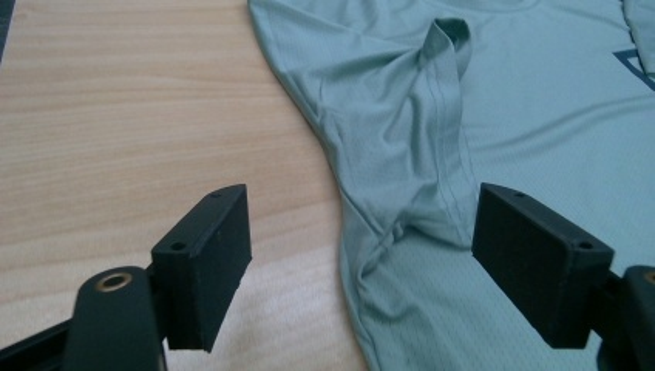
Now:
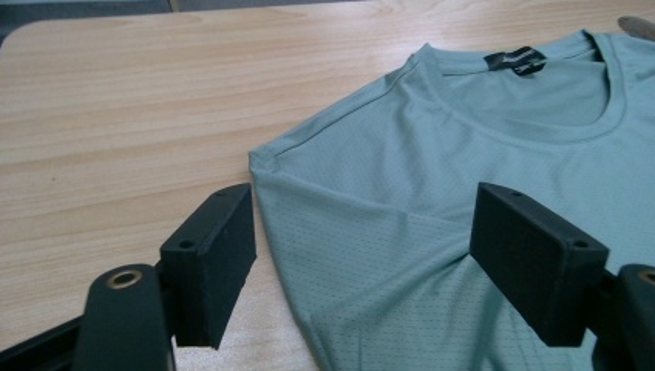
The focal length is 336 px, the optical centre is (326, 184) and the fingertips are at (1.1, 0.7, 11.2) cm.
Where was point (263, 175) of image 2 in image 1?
out of view
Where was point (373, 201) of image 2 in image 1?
[337, 26]
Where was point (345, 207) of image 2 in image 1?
[316, 25]
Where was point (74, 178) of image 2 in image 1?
out of view
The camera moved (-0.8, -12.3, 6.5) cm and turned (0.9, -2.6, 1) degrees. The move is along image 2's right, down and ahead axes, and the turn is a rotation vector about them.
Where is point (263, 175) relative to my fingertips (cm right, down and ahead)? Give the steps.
In image 1: out of view, so can't triangulate
Depth by eye ~ 17.5 cm
Right of the camera = (x - centre x) * depth / focal length = (263 - 326) * 17.5 / 336 = -3.3 cm
Down from the camera = (y - centre y) * depth / focal length = (175 - 184) * 17.5 / 336 = -0.5 cm
Offset = (right, down, depth) - fingertips = (-3.3, -0.5, 17.5) - (1.1, 0.7, 11.2) = (-4.4, -1.2, 6.3) cm
Between the fingers? no
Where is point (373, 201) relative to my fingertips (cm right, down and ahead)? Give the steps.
In image 1: (337, 26)
Lens distortion: small
Without the rotation = (337, 26) rotated by (-0.9, 2.6, -1) degrees = (349, 32)
Disparity in y = 32 - 201 = -169 px
Pixels from centre = 32 - 184 = -152 px
Depth = (focal length * move down - pixels from centre * move ahead) / disparity = (336 * (-12.3) - (-152) * 6.5) / (-169) = (-4132.8 - (-988)) / (-169) = -3144.8 / (-169) = 18.6 cm
Right of the camera = (x - centre x) * depth / focal length = (373 - 326) * 18.6 / 336 = 2.6 cm
Down from the camera = (y - centre y) * depth / focal length = (201 - 184) * 18.6 / 336 = 0.9 cm
Offset = (right, down, depth) - fingertips = (2.6, 0.9, 18.6) - (1.1, 0.7, 11.2) = (1.5, 0.2, 7.4) cm
Between the fingers? no
